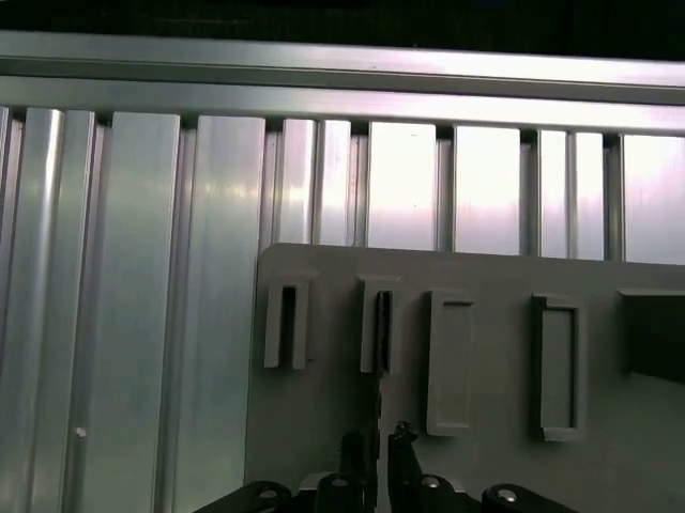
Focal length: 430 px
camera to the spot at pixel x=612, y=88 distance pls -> Close to 7.8 in.
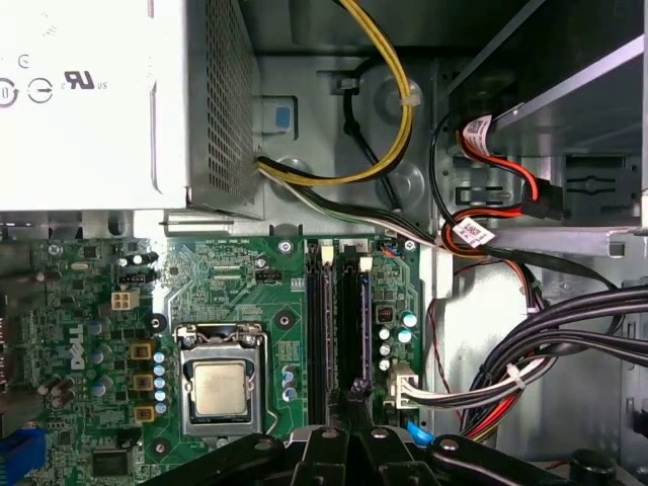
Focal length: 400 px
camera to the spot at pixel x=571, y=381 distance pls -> Close to 10.4 in.
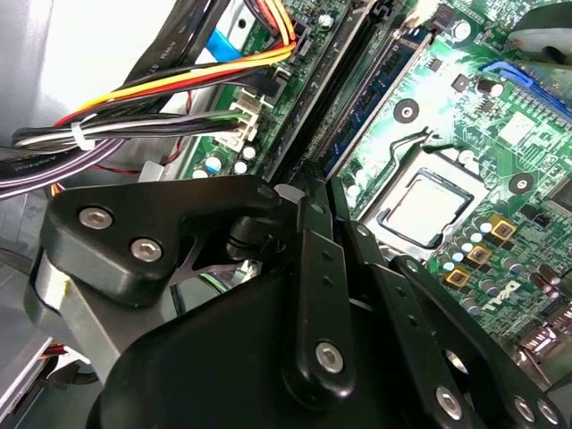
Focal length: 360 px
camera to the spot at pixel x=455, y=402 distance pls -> Close to 2.7 in.
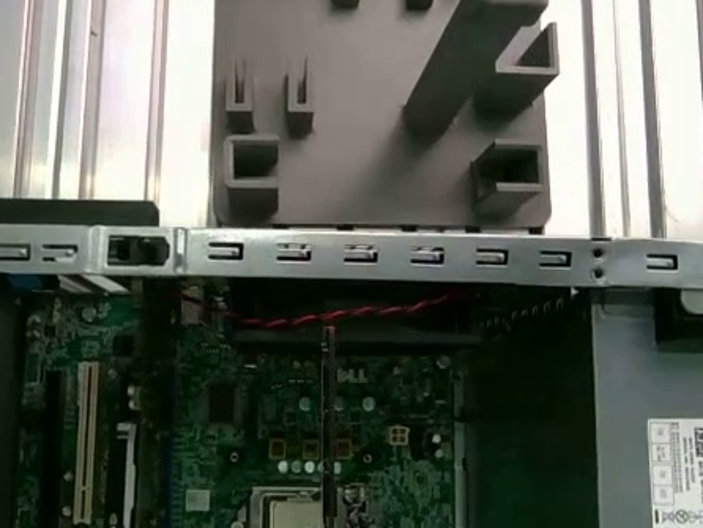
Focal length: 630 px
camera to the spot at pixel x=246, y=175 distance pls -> Close to 14.6 in.
